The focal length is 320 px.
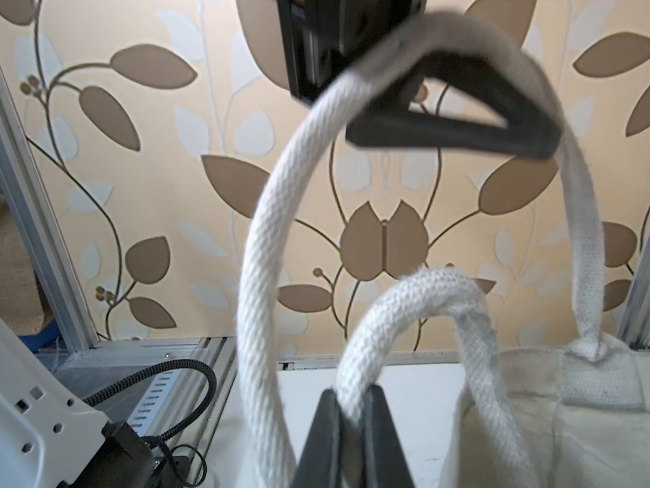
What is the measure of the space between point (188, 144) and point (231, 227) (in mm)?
136

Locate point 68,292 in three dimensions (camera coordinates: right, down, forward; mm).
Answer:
(-440, 75, 602)

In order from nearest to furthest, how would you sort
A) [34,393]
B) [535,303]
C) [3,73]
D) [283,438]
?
[283,438]
[34,393]
[3,73]
[535,303]

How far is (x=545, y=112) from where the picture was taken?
0.378 feet

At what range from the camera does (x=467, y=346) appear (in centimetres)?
10.7

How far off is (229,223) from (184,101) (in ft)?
0.60

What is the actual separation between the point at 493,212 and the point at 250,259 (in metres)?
0.51

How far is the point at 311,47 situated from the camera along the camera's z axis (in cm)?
10.8

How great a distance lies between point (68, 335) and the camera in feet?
2.07

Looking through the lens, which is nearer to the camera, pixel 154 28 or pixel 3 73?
pixel 154 28

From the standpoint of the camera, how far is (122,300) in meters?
0.62

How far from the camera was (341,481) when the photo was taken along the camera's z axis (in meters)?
0.07

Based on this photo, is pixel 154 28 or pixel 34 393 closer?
pixel 34 393

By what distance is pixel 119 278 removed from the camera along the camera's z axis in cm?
60.4

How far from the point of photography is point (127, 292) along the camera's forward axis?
2.014ft

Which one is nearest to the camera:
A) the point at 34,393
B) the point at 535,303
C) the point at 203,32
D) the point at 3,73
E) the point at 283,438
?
the point at 283,438

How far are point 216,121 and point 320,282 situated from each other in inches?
11.70

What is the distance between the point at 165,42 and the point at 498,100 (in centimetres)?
47.5

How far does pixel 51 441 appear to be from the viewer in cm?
27.1

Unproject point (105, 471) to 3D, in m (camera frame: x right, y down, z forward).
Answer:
(-0.184, 0.179, 0.302)

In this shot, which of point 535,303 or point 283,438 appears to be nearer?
point 283,438

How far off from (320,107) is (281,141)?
39.9 centimetres

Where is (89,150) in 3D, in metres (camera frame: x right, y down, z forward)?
(-0.353, -0.135, 0.510)
